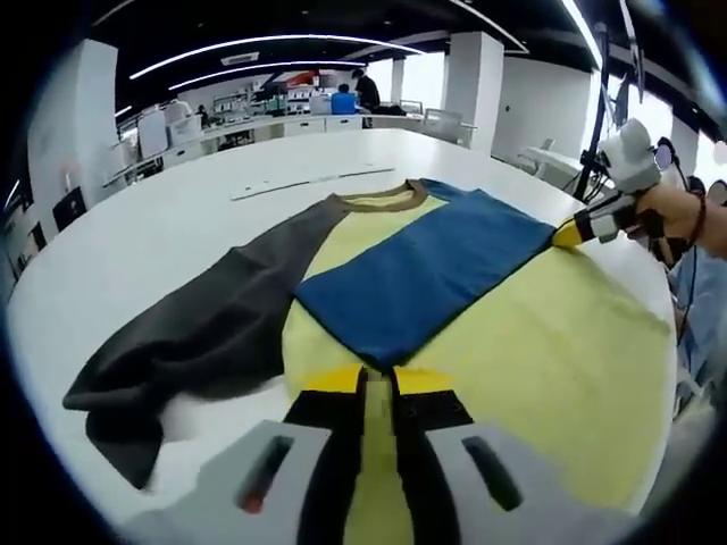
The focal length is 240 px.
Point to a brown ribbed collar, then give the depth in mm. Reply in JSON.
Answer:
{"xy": [381, 201], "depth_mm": 291}

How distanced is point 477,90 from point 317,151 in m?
4.147

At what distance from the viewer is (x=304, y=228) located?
0.232 m

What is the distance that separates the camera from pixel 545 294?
0.176 m

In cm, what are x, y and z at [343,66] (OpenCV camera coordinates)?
(-87.7, -571.3, 500.8)

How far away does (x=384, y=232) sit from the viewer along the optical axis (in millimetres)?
232

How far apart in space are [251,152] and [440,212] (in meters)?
0.608

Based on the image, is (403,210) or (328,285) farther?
(403,210)

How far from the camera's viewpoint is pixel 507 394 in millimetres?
110

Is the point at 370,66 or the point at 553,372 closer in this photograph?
the point at 553,372

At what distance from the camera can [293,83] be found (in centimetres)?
481.8

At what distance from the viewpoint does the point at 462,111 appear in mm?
3454

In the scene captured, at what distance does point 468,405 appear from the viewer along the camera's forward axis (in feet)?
0.352

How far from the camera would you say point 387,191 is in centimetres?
32.1

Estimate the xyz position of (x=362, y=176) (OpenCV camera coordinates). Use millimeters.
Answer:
(-19, -152, 383)

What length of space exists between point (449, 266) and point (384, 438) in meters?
0.140

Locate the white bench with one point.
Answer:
(148, 227)

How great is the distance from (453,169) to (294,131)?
195.7 centimetres
